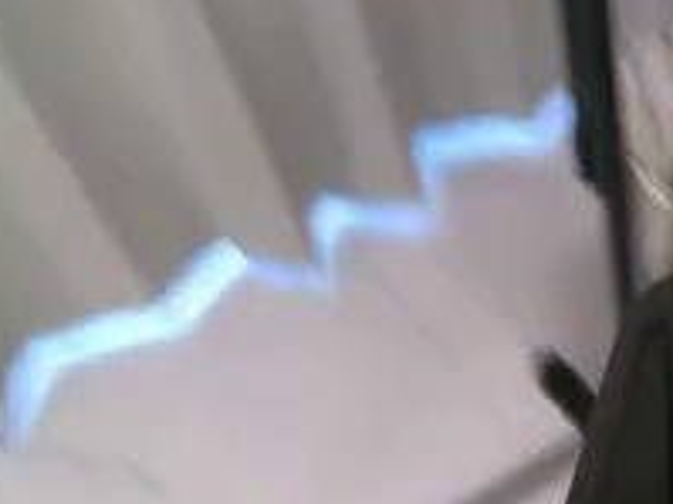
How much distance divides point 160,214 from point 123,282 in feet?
0.323

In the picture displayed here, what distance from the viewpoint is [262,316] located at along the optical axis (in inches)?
58.68

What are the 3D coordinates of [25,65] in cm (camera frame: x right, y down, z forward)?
(-30.9, -19.1, 127.9)

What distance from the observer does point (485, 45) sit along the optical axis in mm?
1506

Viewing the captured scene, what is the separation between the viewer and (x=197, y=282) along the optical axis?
1531 millimetres

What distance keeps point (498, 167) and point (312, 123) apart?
283 mm

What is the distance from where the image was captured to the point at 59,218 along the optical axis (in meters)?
1.400

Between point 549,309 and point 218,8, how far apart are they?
0.521m

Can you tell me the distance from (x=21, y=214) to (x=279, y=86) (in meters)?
0.326

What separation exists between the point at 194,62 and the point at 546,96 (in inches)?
20.23

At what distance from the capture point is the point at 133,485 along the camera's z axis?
1.347 m

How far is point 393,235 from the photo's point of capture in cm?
153.9

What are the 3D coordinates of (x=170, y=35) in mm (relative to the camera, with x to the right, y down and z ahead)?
(-170, -237, 1317)

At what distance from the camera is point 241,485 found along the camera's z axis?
4.285 feet

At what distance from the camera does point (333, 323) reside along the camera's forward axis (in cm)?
144.9

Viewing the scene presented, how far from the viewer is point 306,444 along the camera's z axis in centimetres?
132.4

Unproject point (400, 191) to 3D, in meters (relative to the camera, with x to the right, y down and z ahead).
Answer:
(0.094, -0.082, 1.532)
